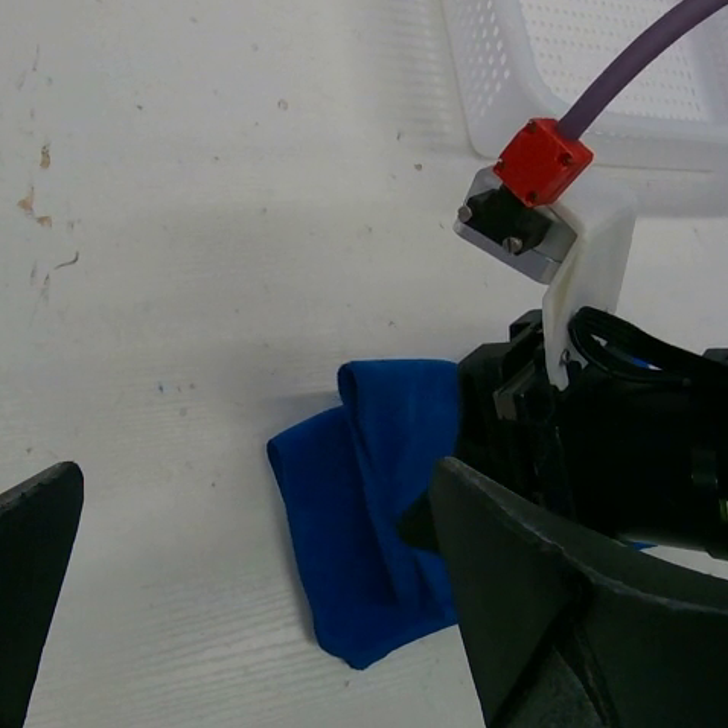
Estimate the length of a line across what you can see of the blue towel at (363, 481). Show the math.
Real size ≈ 17.8 cm
Edges: (363, 363), (363, 667)
Apparent size = 667 - 363 = 304 px
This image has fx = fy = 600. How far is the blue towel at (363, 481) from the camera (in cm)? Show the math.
Distance = focal length × real size / apparent size = 600 × 17.8 / 304 = 35.1 cm
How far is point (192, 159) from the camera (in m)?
0.38
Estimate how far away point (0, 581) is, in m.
0.10
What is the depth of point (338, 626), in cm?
34.1
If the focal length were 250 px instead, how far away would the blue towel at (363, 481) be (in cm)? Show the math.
Distance = focal length × real size / apparent size = 250 × 17.8 / 304 = 14.6 cm
